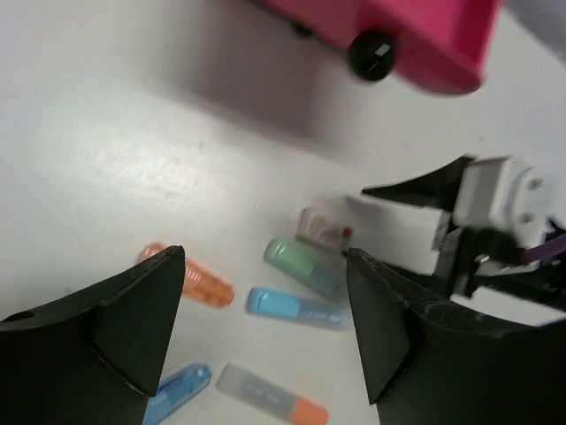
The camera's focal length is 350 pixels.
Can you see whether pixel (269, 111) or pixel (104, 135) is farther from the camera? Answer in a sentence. The farther one is pixel (269, 111).
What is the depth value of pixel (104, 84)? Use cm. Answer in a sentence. Its depth is about 26.8 cm.
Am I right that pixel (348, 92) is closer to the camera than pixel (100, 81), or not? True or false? false
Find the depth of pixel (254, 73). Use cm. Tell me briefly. Looks like 32.7 cm.
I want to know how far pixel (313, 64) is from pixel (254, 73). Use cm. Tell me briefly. 7.2 cm or so.
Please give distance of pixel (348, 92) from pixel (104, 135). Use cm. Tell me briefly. About 25.2 cm.
